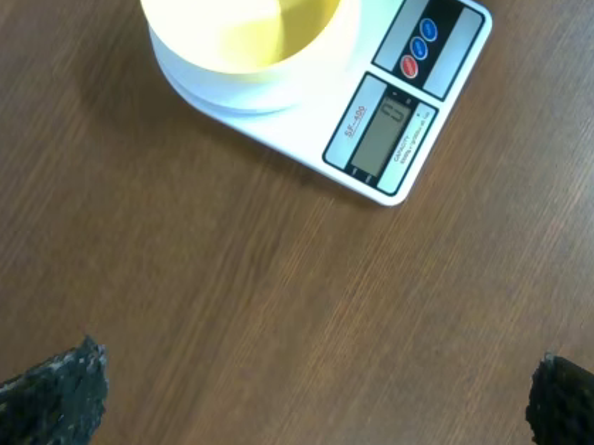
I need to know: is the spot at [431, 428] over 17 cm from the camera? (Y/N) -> Y
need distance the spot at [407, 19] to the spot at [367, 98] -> roughly 6 cm
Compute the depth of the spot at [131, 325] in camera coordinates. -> roughly 34 cm
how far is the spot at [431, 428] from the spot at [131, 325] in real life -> roughly 22 cm
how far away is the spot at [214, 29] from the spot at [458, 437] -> roughly 31 cm
